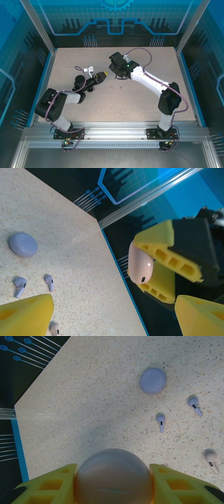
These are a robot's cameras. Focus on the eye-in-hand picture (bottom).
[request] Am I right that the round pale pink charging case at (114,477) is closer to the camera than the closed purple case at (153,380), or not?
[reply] Yes.
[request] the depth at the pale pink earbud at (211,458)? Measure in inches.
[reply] 8.3 in.
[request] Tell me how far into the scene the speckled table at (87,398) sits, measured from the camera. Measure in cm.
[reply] 36.9 cm.
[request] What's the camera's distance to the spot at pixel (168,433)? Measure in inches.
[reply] 10.1 in.
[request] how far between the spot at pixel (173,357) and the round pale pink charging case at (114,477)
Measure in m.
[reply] 0.257 m.
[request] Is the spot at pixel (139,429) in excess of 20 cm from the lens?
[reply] Yes.
